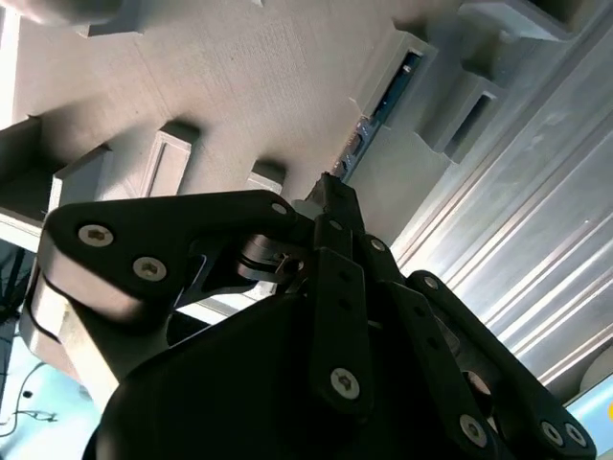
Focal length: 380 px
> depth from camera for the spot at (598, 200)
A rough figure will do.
~21 centimetres
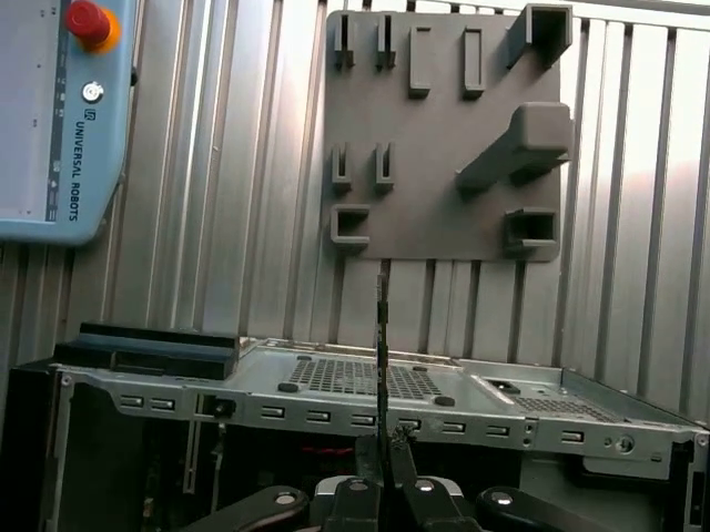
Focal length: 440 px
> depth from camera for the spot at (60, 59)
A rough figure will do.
~35 centimetres
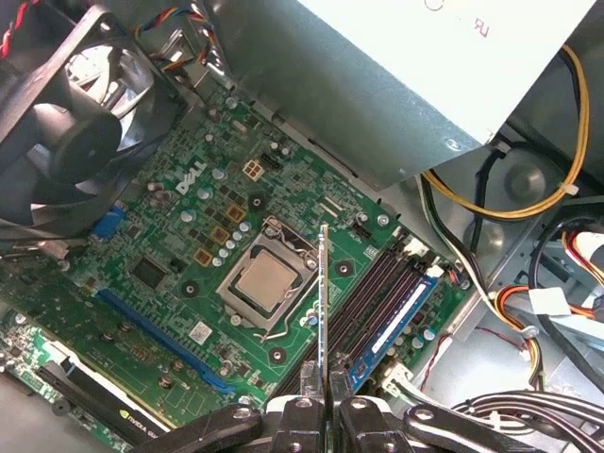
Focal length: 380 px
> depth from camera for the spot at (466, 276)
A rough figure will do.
~26 centimetres
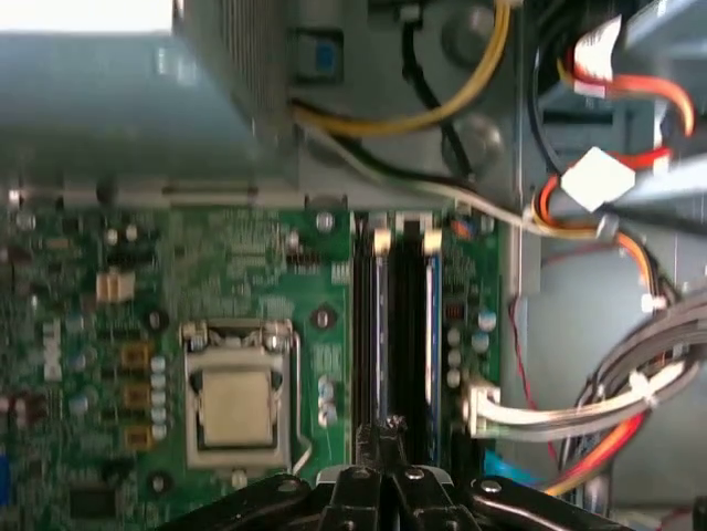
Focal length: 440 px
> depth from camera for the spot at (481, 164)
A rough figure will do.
~21 centimetres
